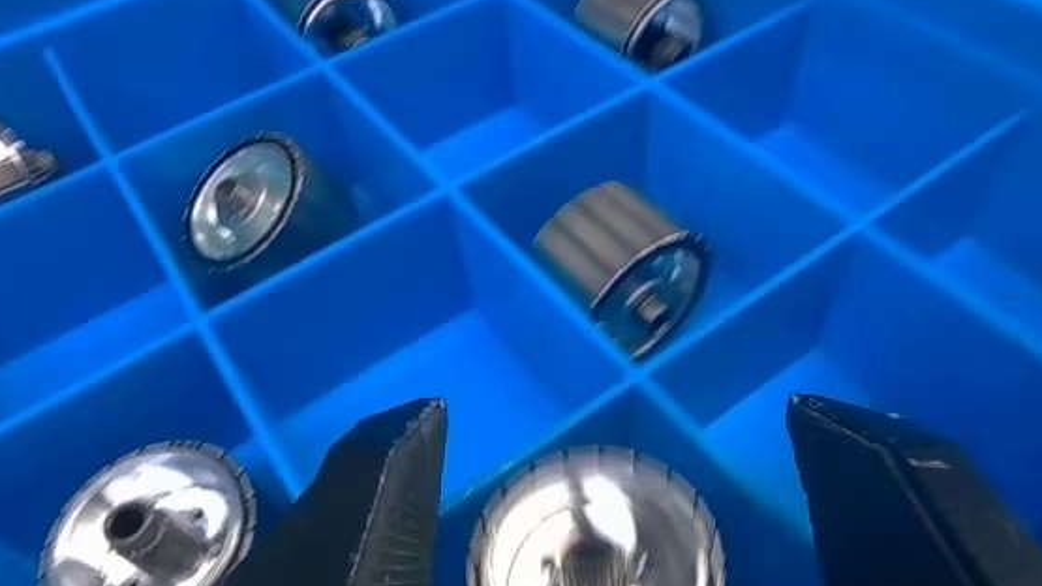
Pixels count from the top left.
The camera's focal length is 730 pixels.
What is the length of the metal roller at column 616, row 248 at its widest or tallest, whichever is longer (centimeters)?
3.2 centimetres
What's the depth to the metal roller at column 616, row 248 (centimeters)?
13.5 centimetres
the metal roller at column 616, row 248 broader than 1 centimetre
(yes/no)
yes
